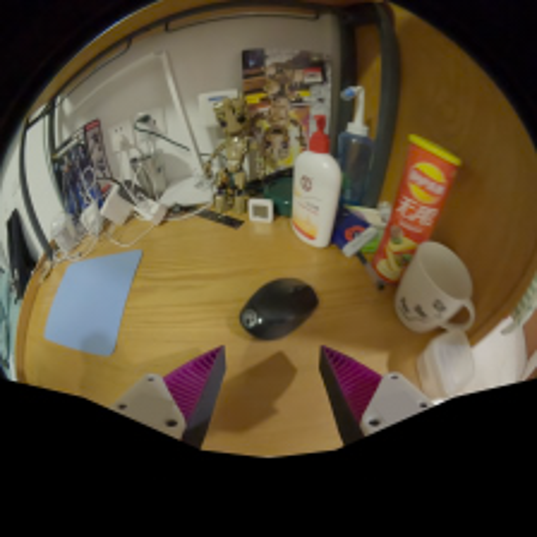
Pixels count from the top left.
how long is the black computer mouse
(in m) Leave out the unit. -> 0.082
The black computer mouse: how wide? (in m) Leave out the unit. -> 0.057
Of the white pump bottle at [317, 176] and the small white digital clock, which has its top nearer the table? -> small white digital clock
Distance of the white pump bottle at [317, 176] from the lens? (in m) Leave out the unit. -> 0.246
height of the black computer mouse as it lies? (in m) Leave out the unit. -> 0.035
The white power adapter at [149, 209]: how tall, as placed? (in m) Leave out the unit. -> 0.046
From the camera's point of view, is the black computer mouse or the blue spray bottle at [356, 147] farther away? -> blue spray bottle
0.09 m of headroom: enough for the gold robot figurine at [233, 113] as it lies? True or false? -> False
